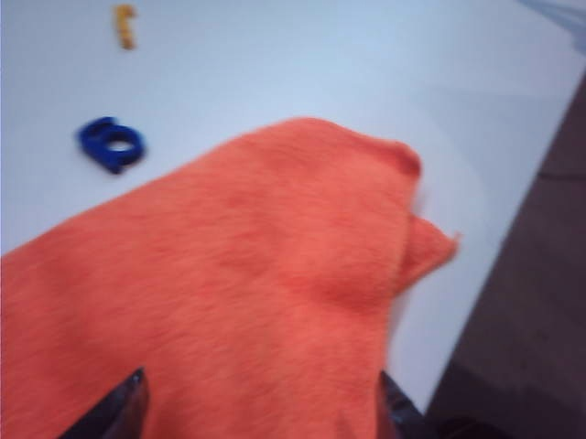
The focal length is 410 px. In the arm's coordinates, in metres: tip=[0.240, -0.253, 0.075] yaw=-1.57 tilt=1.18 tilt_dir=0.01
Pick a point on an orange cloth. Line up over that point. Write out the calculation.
Orange cloth: pixel (243, 276)
Spot straight below the gripper: (267, 421)
Gap right in the picture ~ -0.011 m
Gap up in the picture ~ 0.045 m
Picture right, in the arm's axes = (cos(yaw), sin(yaw)) = (cos(-1.57), sin(-1.57)) = (0.001, -1.000)
Picture up, in the arm's axes = (-sin(yaw), cos(yaw)) = (1.000, 0.001)
Move = gap right * picture right + gap up * picture up = -0.011 * (0.001, -1.000) + 0.045 * (1.000, 0.001) = (0.045, 0.011) m
New position = tip + move = (0.240, -0.253) + (0.045, 0.011) = (0.285, -0.242) m
Distance to move = sqrt(0.045**2 + 0.011**2) = 0.046 m
Lined up before the move (within 0.02 m)? 0.046 >= 0.02, so no
